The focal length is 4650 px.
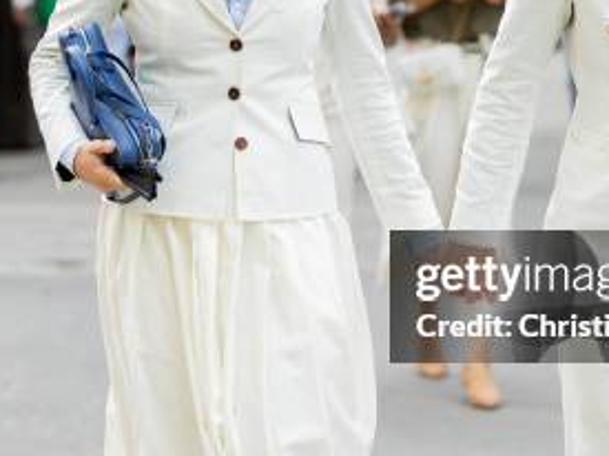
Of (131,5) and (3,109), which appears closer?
(131,5)

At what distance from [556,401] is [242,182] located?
19.9 ft

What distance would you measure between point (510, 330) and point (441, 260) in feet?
2.32

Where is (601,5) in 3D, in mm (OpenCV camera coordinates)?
(525, -394, 8234)

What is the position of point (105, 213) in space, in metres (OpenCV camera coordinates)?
(-0.37, -0.03, 8.67)

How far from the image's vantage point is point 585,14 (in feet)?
27.2

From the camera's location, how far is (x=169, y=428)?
334 inches

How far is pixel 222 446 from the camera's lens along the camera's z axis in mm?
8337

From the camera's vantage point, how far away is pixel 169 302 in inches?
336

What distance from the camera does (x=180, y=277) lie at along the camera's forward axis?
8500mm

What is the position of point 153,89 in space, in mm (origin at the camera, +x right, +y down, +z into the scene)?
(-279, -257, 8629)

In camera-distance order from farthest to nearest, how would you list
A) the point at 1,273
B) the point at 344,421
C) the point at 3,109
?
the point at 3,109 → the point at 1,273 → the point at 344,421

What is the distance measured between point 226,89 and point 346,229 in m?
0.44

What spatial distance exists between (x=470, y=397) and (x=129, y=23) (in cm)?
571

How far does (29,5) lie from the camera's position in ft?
88.3

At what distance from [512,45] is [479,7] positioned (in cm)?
636

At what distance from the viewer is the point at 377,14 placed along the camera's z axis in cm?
1461

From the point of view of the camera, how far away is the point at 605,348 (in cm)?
820

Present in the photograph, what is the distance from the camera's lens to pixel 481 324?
1225cm

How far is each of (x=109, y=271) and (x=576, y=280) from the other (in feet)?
2.90

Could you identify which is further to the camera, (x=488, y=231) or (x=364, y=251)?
(x=364, y=251)

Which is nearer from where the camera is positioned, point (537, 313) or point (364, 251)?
point (537, 313)

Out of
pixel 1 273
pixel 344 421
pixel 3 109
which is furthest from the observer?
pixel 3 109
